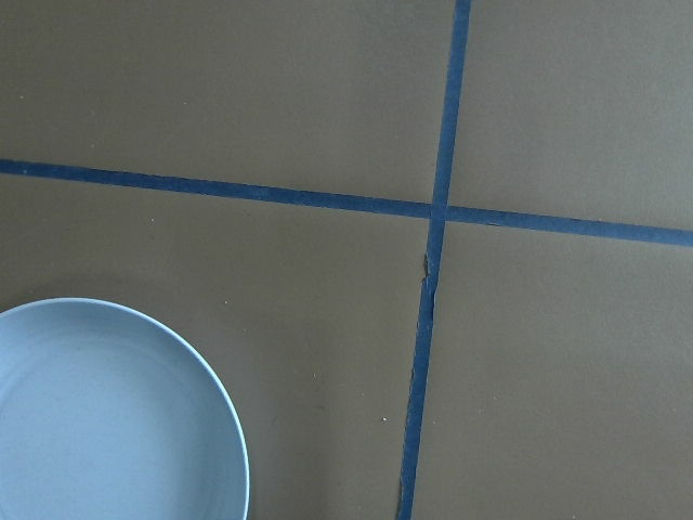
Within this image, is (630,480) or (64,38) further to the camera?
(64,38)

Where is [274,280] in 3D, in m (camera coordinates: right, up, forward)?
(-0.050, -0.015, 0.340)

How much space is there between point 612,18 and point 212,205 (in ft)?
0.965

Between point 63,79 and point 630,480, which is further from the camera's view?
point 63,79

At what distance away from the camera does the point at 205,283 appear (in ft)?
1.125

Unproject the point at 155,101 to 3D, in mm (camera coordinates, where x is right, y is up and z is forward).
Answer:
(-133, 108, 345)

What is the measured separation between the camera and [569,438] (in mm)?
328

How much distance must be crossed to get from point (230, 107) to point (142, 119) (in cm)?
6.2

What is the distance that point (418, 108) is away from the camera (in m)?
0.336

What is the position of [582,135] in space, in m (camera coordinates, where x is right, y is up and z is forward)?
(0.154, 0.081, 0.330)

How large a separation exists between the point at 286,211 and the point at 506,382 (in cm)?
18.6

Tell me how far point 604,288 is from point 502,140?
0.118 metres

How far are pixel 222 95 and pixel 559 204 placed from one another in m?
0.238

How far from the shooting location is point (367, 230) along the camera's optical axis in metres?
0.337

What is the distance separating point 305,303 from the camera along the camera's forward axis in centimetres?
33.9

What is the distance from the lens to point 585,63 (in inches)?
13.01

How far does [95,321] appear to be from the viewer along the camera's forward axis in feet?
1.081

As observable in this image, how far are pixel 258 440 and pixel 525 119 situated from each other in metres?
0.280

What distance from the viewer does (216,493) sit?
33.3cm

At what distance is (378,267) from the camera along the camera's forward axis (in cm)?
33.6
